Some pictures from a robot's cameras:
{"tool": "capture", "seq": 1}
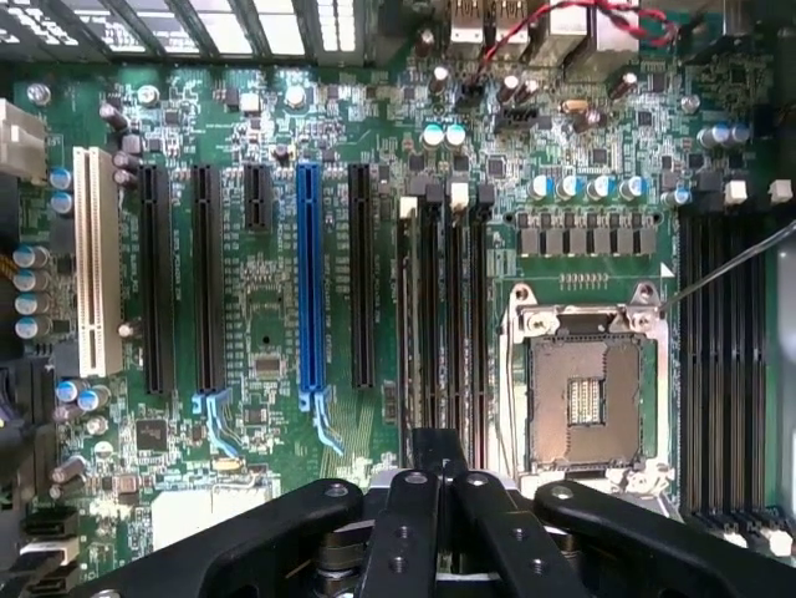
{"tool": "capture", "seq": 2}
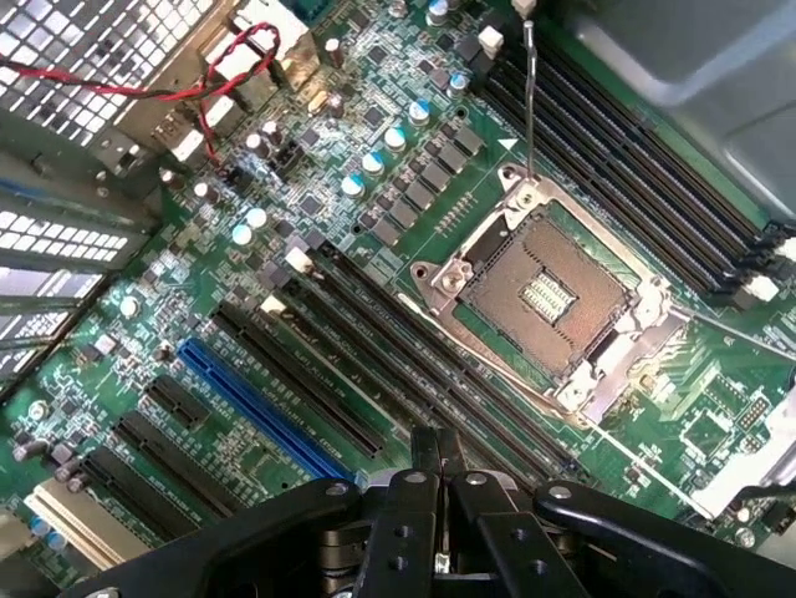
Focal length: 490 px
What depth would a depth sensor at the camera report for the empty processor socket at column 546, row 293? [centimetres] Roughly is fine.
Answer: 21 cm
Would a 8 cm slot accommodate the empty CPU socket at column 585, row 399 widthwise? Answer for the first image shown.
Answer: yes
